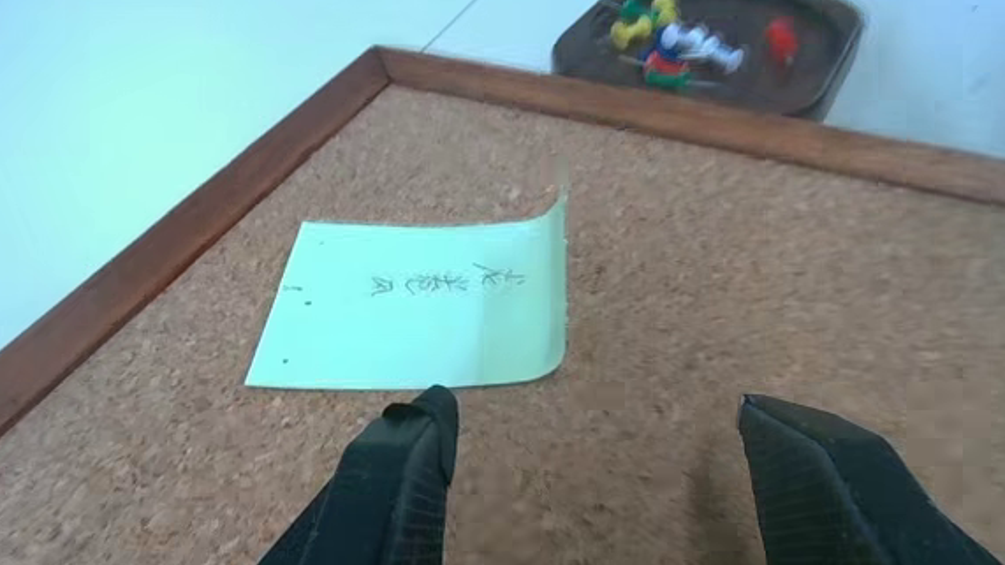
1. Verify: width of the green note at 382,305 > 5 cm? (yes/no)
yes
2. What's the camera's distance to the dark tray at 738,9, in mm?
236
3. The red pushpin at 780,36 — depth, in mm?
219
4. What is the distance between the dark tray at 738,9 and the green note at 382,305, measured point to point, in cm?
17.1
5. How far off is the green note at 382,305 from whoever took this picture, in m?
0.154
